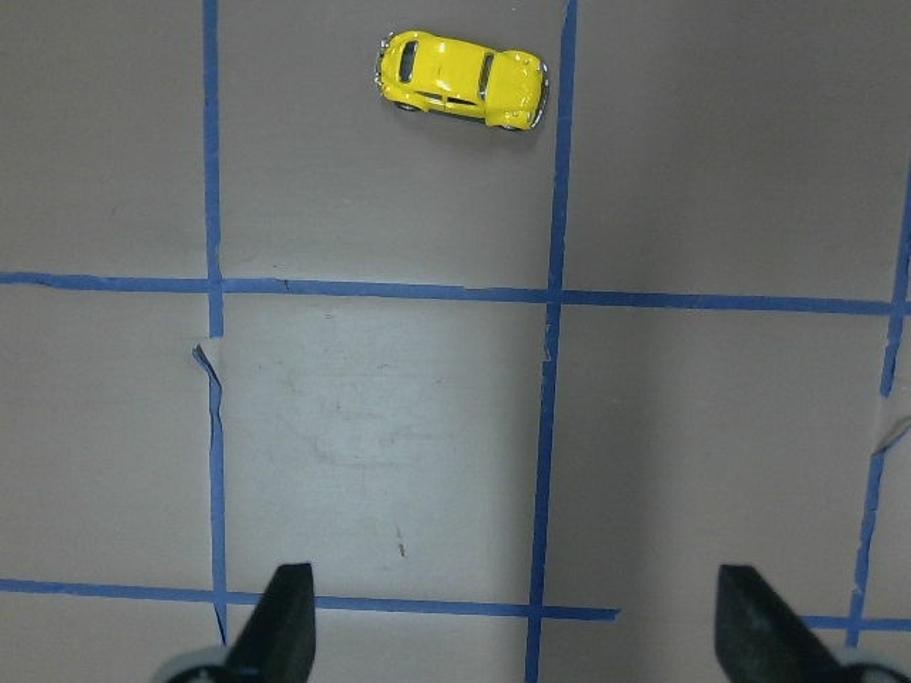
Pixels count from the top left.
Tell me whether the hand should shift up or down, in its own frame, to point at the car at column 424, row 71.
up

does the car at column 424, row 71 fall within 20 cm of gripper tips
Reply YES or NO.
NO

